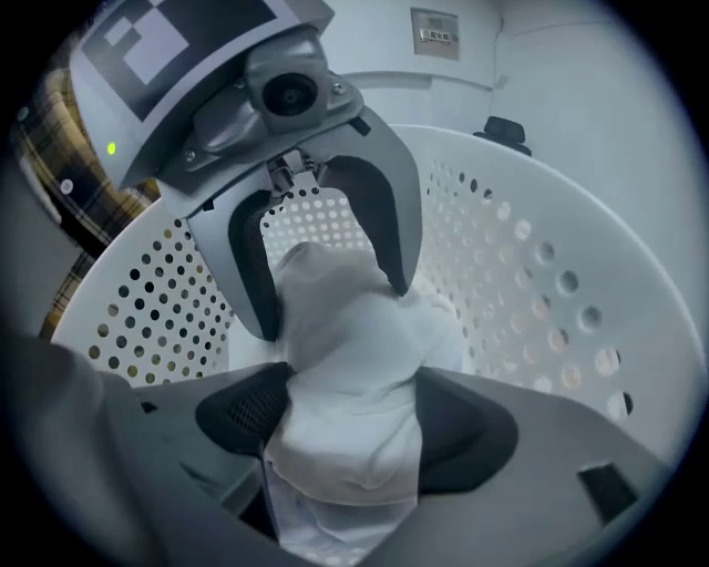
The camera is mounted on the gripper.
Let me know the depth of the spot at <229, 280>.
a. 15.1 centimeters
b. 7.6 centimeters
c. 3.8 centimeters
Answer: b.
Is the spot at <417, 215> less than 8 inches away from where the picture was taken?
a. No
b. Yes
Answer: b.
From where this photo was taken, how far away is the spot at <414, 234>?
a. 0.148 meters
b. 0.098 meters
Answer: b.
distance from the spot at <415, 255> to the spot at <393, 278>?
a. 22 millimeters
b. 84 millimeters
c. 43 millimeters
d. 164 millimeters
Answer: a.
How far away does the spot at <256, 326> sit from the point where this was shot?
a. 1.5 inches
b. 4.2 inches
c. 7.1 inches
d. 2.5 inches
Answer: b.
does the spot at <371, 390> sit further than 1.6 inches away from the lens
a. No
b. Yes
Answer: b.
